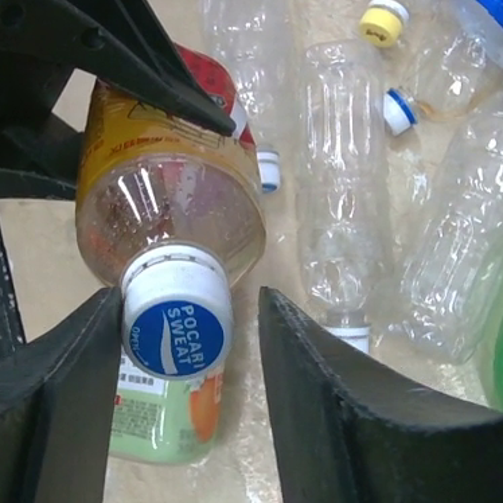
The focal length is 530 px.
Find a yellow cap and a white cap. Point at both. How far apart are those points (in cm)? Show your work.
Yellow cap: pixel (381, 26), depth ≈ 37.0 cm
White cap: pixel (178, 303), depth ≈ 13.6 cm
Gap across the image ≈ 21.3 cm
Depth gap = 37.0 - 13.6 = 23.4 cm
Total distance = sqrt(gap across the image^2 + depth gap^2) = sqrt(21.3^2 + 23.4^2) = 31.6 cm
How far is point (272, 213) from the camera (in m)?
0.412
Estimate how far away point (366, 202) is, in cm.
34.7
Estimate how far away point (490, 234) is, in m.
0.316
